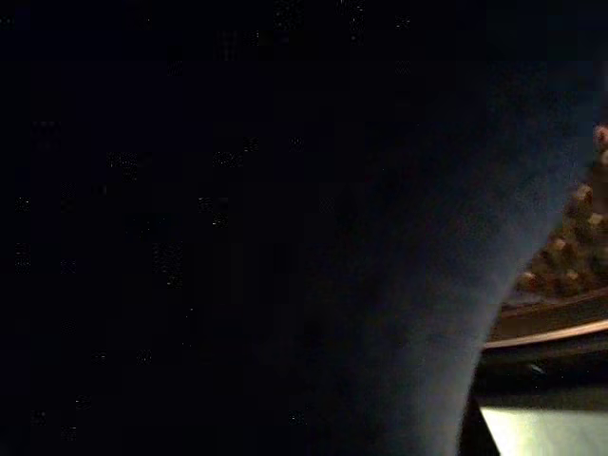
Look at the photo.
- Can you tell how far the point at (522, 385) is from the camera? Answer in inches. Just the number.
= 9.8
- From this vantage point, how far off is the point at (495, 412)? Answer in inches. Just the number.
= 9.7
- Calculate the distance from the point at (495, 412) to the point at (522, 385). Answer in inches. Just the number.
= 1.0
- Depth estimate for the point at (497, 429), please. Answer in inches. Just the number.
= 9.5
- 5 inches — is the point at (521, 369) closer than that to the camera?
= No.
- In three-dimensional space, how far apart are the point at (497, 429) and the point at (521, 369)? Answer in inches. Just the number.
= 1.7
